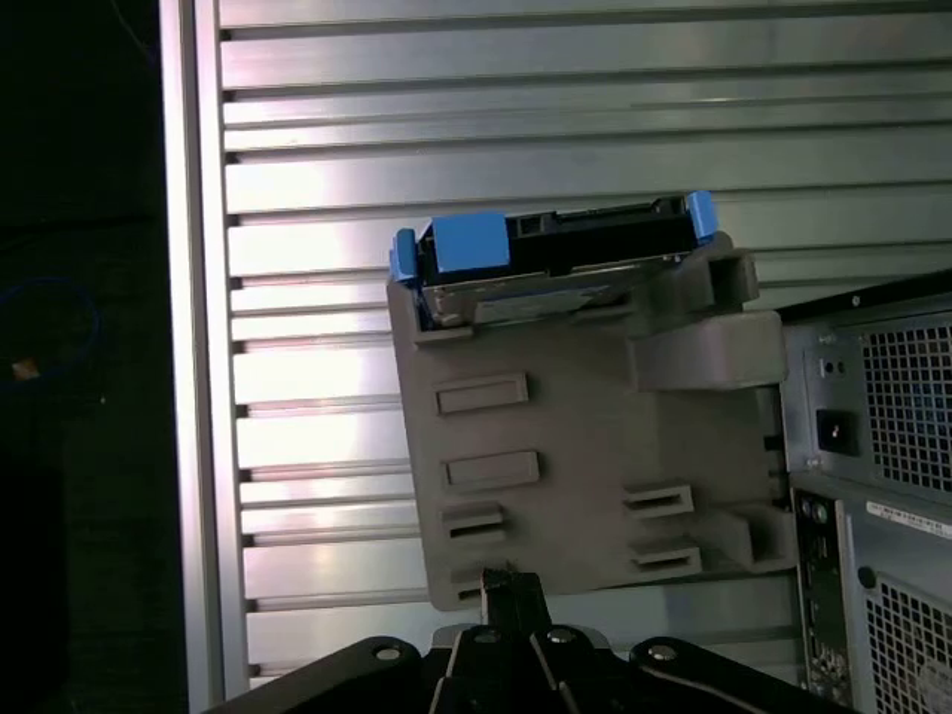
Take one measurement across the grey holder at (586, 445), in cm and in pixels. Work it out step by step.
Physical size ≈ 21.6 cm
Edge pixels: (409, 450), (755, 401)
Size in pixels = sqrt((755 - 409)^2 + (450 - 401)^2) = 349 px
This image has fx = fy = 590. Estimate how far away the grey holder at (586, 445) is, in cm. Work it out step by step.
Depth = focal length * physical size / size in pixels = 590 * 21.6 / 349 = 36.5 cm
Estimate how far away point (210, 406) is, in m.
0.37
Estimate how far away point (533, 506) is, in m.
0.36
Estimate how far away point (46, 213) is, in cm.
118.6
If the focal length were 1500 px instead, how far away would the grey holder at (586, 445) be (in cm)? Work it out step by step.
Depth = focal length * physical size / size in pixels = 1500 * 21.6 / 349 = 92.8 cm
